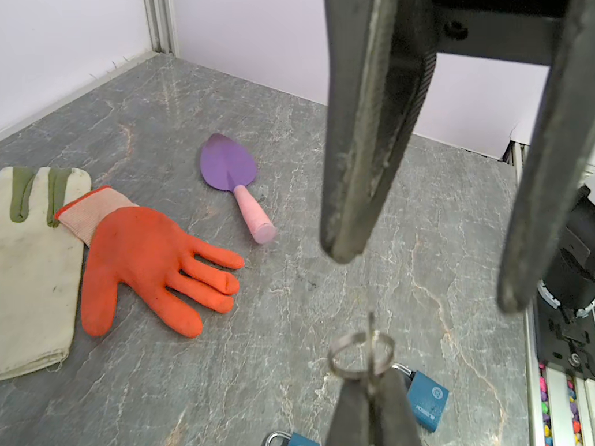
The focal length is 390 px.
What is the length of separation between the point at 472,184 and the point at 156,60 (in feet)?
2.023

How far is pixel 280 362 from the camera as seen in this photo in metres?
0.398

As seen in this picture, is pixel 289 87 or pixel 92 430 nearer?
pixel 92 430

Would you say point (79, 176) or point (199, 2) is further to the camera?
point (199, 2)

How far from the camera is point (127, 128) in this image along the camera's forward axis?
62.2 centimetres

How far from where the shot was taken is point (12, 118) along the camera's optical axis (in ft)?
2.054

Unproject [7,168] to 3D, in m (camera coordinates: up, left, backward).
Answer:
(0.066, 0.340, -0.532)

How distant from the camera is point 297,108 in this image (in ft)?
2.266

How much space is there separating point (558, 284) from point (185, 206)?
0.455 metres

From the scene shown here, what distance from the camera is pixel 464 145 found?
2.321 ft

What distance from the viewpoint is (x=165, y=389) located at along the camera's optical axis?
1.257ft

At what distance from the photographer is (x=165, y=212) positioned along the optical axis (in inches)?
20.30

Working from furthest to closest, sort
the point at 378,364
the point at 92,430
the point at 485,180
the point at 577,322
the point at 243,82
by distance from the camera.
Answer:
1. the point at 243,82
2. the point at 485,180
3. the point at 577,322
4. the point at 92,430
5. the point at 378,364

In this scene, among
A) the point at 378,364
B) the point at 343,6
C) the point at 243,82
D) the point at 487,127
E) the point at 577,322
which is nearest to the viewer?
the point at 343,6

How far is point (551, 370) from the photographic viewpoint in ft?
1.291

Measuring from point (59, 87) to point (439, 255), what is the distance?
0.640m

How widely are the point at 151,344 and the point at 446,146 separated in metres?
0.514

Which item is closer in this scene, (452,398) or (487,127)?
(452,398)

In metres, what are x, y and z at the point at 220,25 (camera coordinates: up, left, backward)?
(0.356, 0.143, -0.742)

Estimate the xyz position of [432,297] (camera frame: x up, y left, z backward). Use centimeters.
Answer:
(-8.0, -16.1, -44.7)

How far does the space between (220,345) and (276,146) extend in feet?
1.000

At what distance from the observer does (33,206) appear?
497 millimetres
